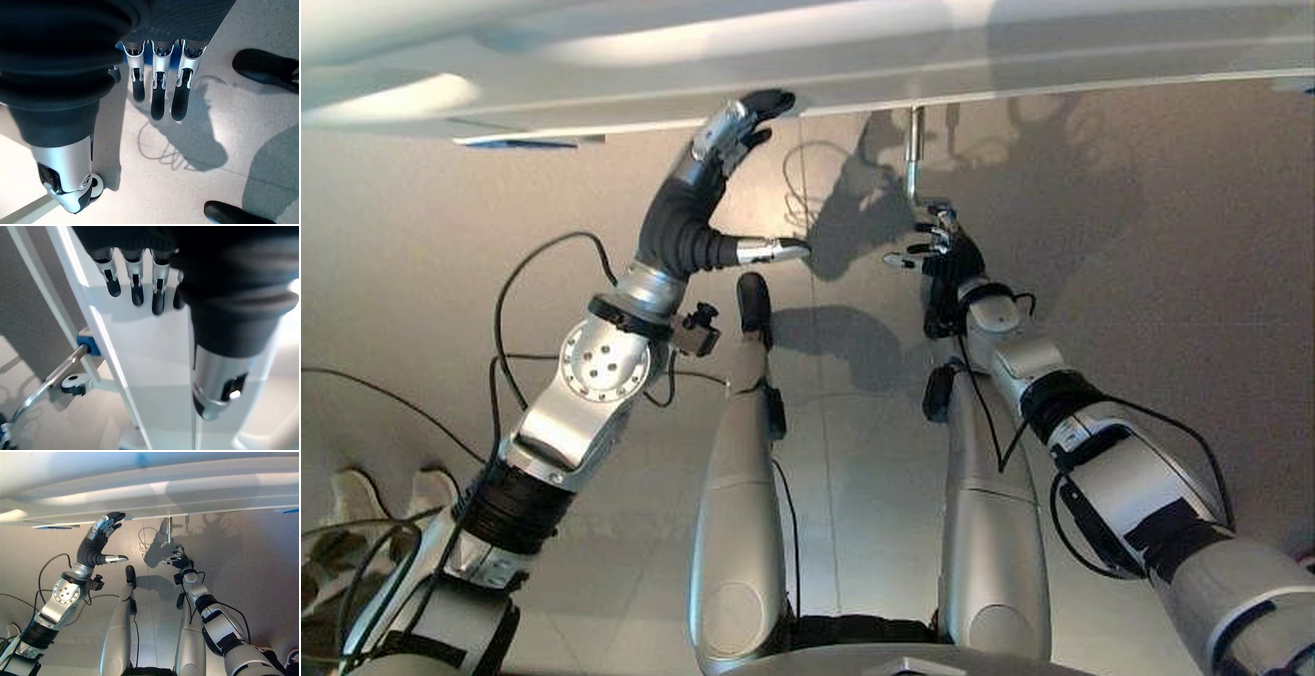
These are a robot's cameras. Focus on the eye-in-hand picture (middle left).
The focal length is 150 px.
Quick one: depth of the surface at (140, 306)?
17.1 cm

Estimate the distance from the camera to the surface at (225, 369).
6.4 cm

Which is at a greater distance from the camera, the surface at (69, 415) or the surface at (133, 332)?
the surface at (69, 415)

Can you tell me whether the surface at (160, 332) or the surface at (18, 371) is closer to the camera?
the surface at (160, 332)

